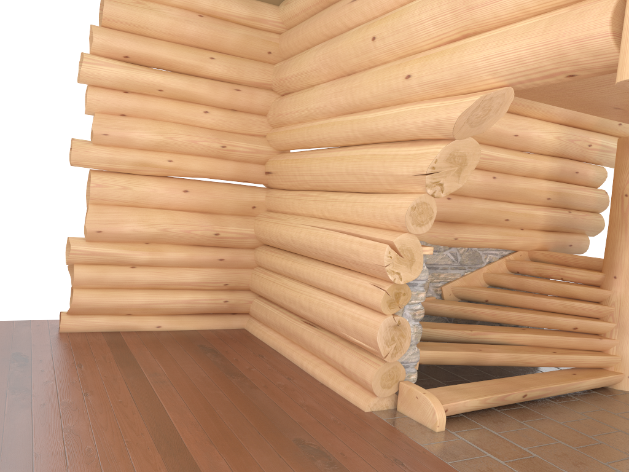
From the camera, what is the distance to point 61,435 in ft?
12.8

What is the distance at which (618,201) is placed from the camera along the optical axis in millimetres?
6357

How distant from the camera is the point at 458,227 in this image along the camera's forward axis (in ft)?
22.3

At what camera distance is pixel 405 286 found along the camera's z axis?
193 inches

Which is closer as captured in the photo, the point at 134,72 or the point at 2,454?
the point at 2,454

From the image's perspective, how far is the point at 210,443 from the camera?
156 inches

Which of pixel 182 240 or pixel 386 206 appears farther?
pixel 182 240

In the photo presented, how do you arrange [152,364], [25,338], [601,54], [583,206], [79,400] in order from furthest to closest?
1. [583,206]
2. [25,338]
3. [152,364]
4. [79,400]
5. [601,54]

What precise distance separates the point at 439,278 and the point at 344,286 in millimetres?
1894

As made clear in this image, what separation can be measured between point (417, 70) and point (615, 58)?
171 centimetres

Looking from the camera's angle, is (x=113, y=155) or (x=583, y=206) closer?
(x=113, y=155)

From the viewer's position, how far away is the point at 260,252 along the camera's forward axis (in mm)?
7362

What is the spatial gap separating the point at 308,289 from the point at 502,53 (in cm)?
336

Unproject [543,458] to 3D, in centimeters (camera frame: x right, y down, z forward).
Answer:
(178, 173, 424)

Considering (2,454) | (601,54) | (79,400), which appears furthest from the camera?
(79,400)

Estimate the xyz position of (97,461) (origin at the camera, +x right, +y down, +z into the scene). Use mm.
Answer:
(-1418, 1478, 3567)

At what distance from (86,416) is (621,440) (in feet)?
14.7

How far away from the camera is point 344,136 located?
5641 millimetres

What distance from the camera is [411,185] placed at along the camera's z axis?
474cm

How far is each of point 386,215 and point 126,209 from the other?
3.46 meters

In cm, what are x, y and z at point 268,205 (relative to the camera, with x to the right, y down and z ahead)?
(-63, -42, 744)

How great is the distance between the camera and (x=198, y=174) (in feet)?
23.3

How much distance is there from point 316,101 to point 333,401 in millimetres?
3222
